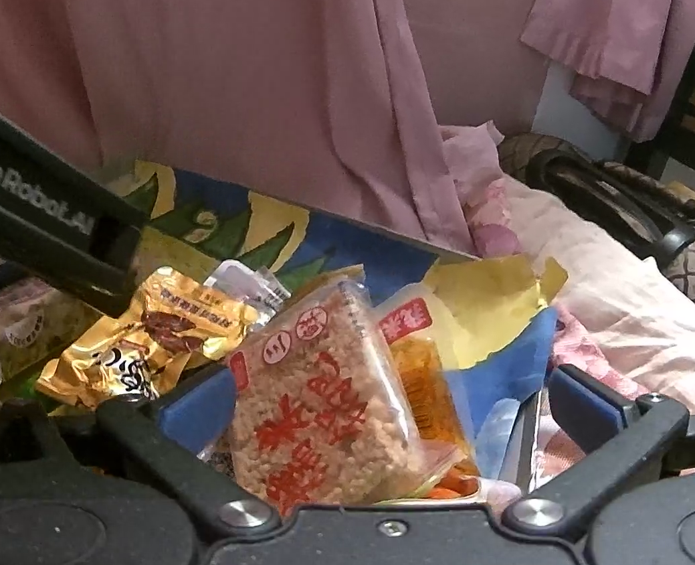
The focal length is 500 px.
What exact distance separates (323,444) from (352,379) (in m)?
0.027

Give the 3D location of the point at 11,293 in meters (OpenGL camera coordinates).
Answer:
(-0.170, -0.008, -0.210)

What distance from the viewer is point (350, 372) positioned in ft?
0.600

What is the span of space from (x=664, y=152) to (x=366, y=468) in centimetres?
69.9

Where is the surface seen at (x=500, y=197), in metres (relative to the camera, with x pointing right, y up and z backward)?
(0.123, 0.068, -0.386)

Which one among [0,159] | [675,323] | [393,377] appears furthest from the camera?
[675,323]

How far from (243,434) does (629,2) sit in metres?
0.593

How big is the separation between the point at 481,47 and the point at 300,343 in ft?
1.571

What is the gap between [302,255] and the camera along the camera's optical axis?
1.181ft

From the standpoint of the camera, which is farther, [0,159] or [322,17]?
[322,17]

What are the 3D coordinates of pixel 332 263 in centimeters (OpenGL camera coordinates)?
(-1.1, 1.3, -35.6)

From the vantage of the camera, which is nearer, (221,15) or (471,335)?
(471,335)

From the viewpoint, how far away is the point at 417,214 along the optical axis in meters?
0.406

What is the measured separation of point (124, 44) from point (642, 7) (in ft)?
1.825

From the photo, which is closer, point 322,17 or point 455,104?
point 322,17

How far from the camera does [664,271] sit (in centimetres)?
36.2

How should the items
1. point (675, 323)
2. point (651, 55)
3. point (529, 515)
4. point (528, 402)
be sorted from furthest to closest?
point (651, 55), point (675, 323), point (528, 402), point (529, 515)

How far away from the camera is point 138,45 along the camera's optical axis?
0.367m

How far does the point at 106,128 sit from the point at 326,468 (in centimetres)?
37.4

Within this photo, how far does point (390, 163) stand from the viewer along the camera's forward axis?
0.413 m

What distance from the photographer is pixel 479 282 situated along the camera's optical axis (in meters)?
0.329

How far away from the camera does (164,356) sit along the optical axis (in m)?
0.214

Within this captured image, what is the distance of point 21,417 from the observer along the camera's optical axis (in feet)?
0.254
